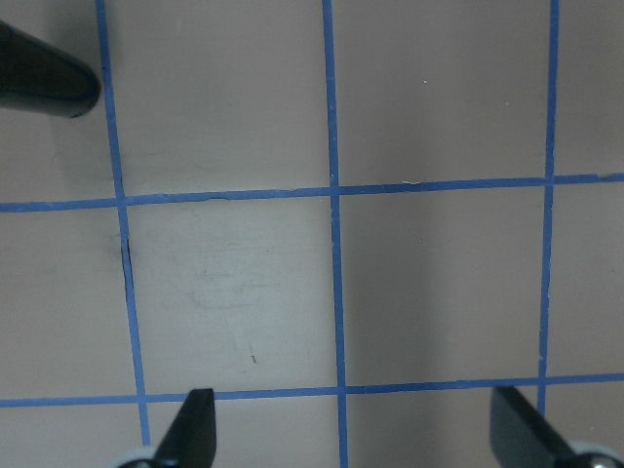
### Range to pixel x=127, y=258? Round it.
I'd estimate 52 centimetres.

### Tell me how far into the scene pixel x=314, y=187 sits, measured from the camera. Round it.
About 51 centimetres from the camera.

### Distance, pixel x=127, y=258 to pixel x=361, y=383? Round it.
roughly 31 centimetres

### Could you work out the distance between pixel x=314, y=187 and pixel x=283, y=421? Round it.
It comes to 29 centimetres.

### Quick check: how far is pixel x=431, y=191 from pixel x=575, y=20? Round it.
Roughly 24 centimetres in a straight line.

